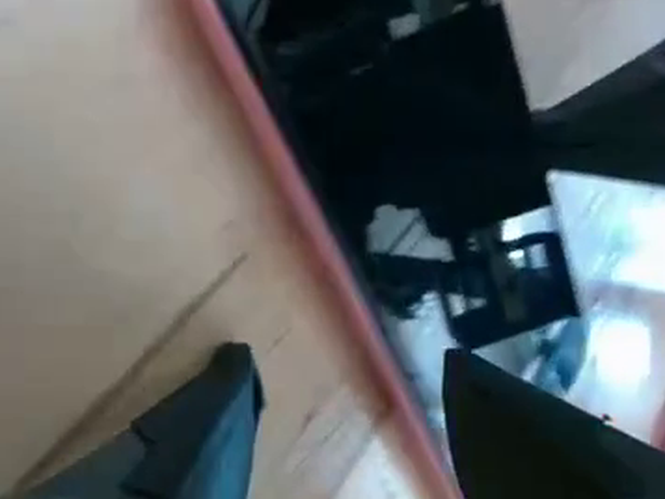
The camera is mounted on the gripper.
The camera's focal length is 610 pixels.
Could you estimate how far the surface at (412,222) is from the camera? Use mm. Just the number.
110
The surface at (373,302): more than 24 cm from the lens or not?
No
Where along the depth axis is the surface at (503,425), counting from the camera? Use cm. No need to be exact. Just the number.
8
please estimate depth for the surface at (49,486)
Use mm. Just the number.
58
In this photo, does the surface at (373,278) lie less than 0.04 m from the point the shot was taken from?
No
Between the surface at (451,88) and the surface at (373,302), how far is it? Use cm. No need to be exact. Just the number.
4
